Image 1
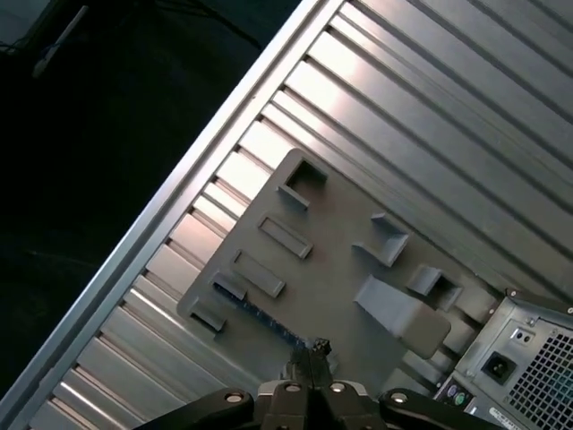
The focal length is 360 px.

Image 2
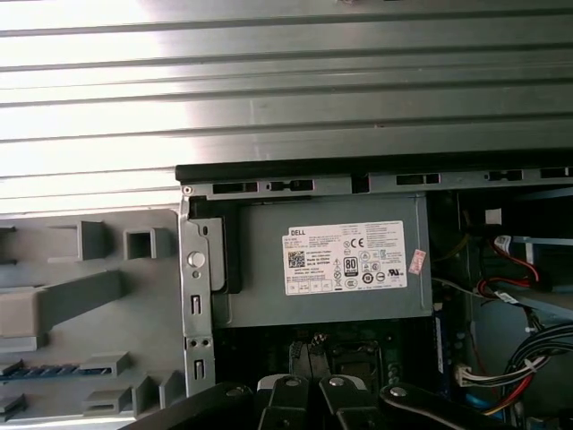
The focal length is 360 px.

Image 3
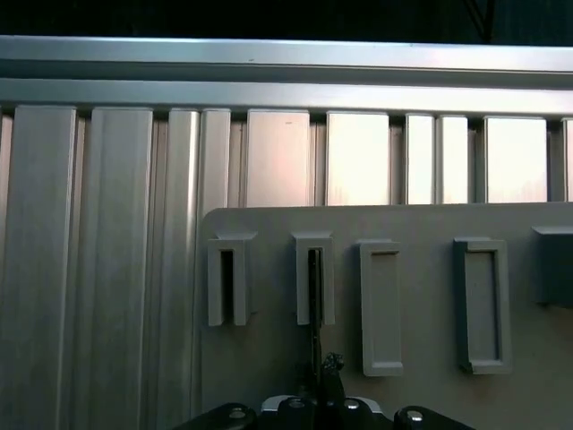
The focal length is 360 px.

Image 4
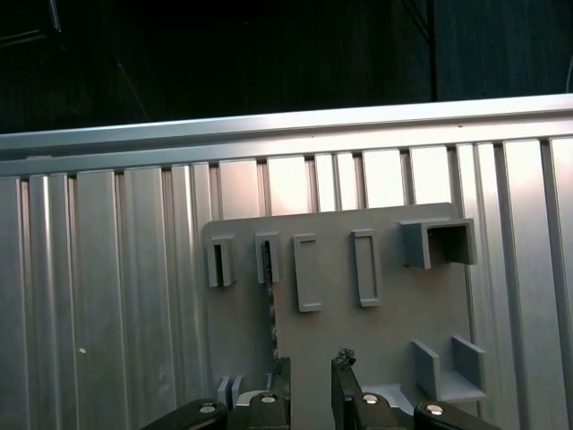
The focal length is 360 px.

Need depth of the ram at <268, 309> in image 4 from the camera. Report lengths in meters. 0.282 metres
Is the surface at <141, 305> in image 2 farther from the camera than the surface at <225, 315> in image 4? yes
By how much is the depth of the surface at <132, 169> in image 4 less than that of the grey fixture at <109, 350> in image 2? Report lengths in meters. 0.074 metres
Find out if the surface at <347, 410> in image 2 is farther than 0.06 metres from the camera yes
